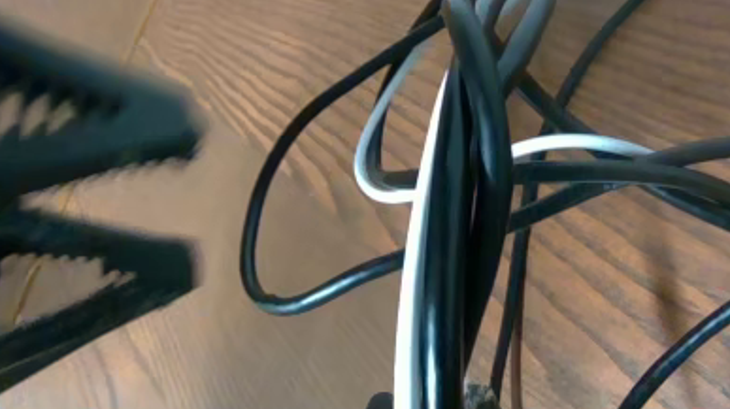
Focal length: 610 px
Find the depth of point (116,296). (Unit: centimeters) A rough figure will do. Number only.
18

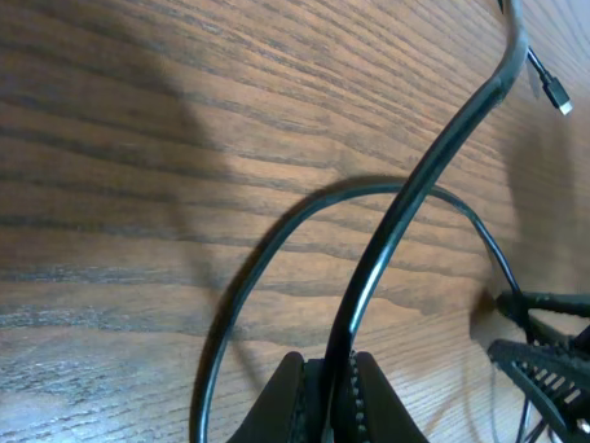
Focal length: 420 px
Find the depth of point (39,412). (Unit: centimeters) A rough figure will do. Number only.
11

